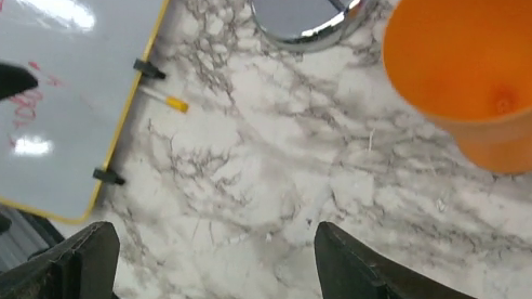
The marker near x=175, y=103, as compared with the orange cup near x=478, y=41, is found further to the left in the image.
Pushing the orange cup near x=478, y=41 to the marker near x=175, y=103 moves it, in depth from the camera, farther
